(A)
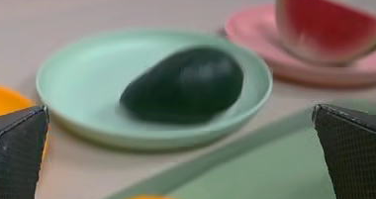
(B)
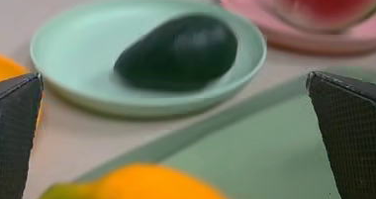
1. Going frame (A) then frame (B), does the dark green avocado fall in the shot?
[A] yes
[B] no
[B]
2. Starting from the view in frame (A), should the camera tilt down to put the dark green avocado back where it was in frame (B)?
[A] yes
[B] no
[A]
